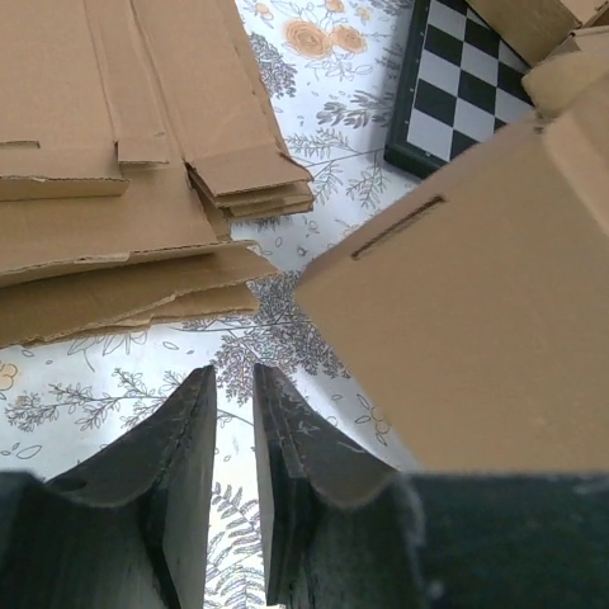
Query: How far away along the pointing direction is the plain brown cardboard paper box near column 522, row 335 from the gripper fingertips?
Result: 5.4 cm
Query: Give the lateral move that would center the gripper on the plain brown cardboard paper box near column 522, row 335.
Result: Right by 11.7 cm
